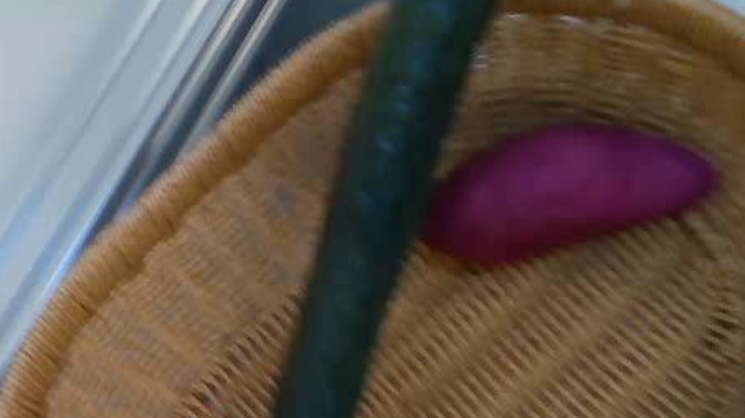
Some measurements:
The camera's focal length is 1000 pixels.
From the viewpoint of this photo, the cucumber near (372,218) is 15.2 in away.
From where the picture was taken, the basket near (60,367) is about 17.0 in away.
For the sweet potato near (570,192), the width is 1.9 in.
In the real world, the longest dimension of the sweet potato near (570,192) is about 4.1 in.
